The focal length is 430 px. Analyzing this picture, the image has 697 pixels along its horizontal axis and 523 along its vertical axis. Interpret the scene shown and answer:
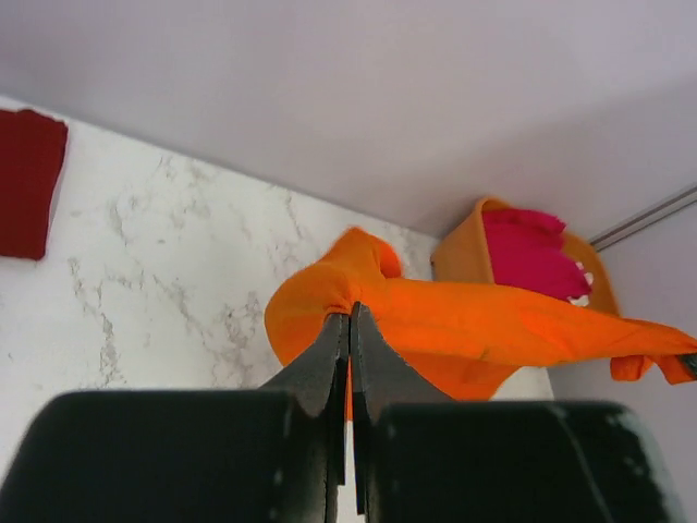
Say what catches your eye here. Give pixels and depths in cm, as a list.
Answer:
- folded dark red t-shirt (27,179): 52.5 cm

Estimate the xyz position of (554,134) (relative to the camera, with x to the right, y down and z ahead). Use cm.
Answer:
(32.7, -21.0, 69.2)

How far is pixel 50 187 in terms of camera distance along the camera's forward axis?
545 millimetres

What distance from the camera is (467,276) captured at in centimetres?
75.5

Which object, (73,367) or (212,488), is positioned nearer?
(212,488)

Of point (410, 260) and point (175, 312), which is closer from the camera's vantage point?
point (175, 312)

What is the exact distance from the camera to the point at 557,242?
87.8 cm

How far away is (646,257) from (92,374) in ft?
3.263

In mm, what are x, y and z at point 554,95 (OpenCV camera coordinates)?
(296, -248, 626)

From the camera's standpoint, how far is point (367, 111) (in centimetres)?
64.4

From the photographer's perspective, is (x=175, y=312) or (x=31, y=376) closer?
(x=31, y=376)

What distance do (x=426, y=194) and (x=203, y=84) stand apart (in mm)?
431

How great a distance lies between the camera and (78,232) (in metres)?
0.558

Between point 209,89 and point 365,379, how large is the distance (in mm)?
619

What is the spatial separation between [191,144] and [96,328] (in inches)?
12.79

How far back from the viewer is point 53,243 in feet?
1.758

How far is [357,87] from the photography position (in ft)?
1.991

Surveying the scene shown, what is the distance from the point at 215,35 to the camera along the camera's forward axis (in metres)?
0.534
